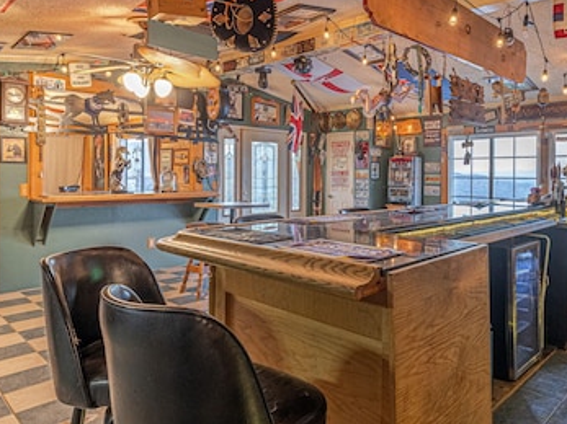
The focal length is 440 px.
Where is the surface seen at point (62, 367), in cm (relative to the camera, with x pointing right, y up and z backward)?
(-66, -47, -158)

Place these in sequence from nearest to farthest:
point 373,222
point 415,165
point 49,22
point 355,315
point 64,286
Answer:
1. point 355,315
2. point 64,286
3. point 373,222
4. point 49,22
5. point 415,165

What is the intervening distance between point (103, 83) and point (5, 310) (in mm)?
2723

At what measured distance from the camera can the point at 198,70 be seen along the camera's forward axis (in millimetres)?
4659

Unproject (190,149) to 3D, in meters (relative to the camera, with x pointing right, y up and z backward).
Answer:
(-1.24, 0.92, -6.55)

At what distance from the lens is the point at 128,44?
5.22 m

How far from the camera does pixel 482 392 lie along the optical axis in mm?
1563

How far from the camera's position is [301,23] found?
4649 mm

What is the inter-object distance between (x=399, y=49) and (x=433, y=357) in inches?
198

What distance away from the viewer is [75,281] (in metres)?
1.77

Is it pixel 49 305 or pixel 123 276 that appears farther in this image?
pixel 123 276

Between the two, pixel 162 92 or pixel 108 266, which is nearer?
pixel 108 266

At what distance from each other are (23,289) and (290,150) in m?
4.29

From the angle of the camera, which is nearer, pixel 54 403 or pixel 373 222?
pixel 373 222

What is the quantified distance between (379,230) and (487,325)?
625 millimetres

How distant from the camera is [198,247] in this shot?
179 centimetres

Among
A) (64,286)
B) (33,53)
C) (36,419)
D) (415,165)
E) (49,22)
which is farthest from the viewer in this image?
(415,165)

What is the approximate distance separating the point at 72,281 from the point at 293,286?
78cm

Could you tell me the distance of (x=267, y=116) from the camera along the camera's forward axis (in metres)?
7.65

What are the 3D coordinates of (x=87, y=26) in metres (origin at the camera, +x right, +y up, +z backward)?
(-1.80, 1.78, -4.47)

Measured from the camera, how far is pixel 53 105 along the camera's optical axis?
5.61 m

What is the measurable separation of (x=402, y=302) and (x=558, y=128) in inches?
234

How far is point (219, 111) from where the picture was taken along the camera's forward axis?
270 inches
